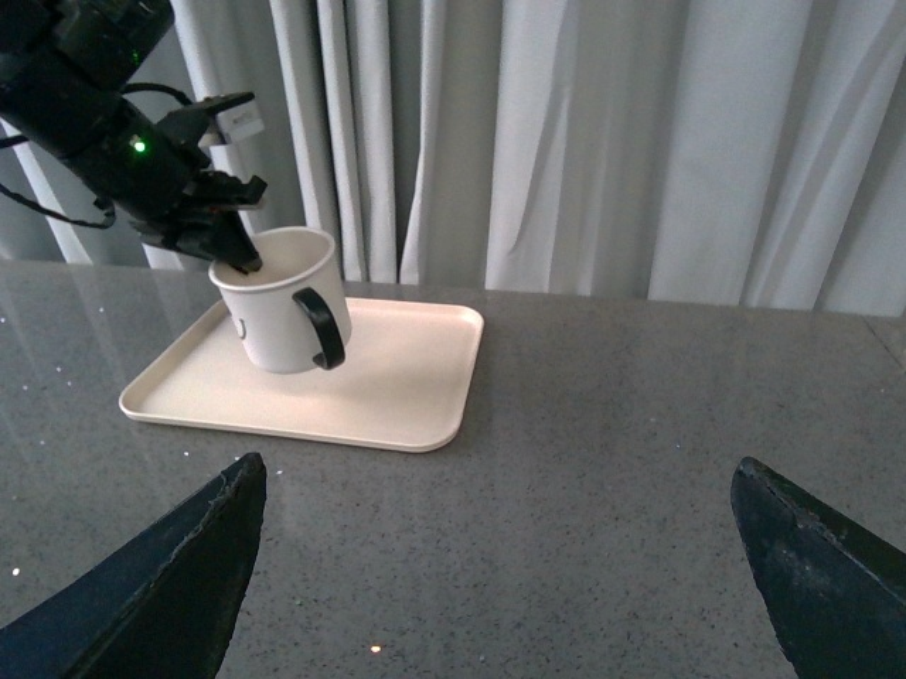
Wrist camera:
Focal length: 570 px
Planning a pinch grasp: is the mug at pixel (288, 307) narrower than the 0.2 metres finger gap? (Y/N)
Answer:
Y.
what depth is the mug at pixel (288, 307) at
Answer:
It's about 0.414 metres away.
